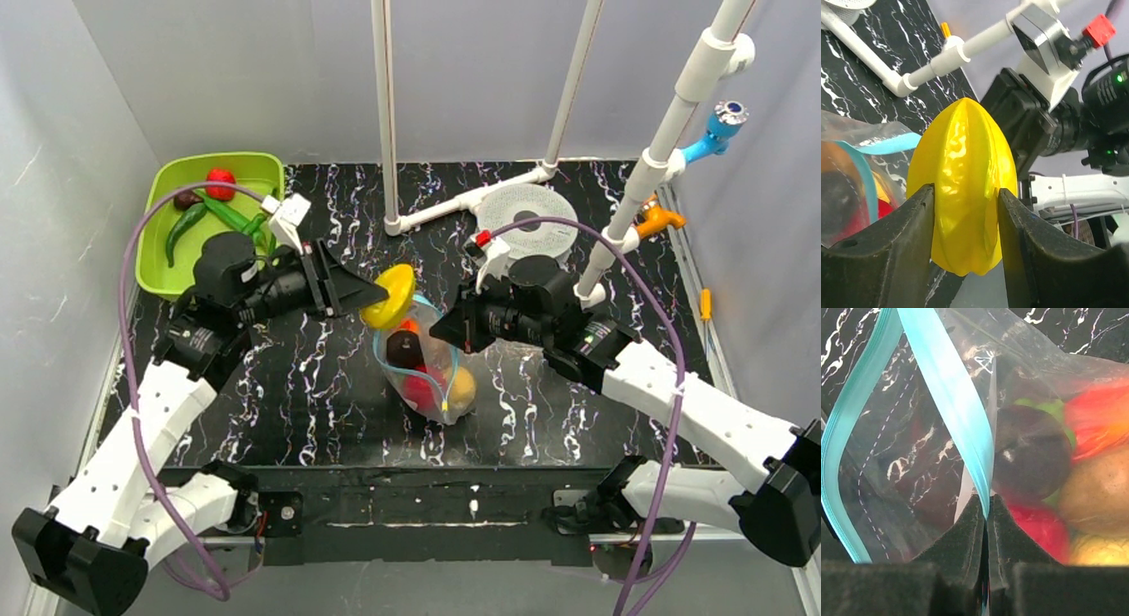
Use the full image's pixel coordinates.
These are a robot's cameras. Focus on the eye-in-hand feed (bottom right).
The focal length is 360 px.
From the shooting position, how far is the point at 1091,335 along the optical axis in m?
0.351

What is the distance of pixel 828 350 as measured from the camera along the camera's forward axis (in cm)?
56.8

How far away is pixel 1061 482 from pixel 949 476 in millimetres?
173

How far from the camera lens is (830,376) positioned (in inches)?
21.78

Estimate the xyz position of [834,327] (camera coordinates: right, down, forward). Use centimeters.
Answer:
(-22.0, -21.2, 56.9)

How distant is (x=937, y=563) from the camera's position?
0.264 feet

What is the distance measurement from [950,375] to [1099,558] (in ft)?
0.581

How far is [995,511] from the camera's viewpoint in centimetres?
12.1

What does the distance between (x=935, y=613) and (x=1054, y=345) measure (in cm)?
36.5

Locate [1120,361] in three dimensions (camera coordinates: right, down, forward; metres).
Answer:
(0.138, -0.095, 0.332)

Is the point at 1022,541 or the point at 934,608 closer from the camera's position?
the point at 934,608

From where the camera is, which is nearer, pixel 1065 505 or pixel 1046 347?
pixel 1065 505

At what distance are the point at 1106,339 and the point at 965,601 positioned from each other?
0.351m

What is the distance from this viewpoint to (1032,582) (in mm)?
34

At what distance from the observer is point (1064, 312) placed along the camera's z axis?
14.59 inches

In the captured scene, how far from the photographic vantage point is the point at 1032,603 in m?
0.032

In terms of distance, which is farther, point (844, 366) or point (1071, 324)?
point (844, 366)

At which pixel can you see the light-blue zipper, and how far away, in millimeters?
(936, 359), 128 millimeters
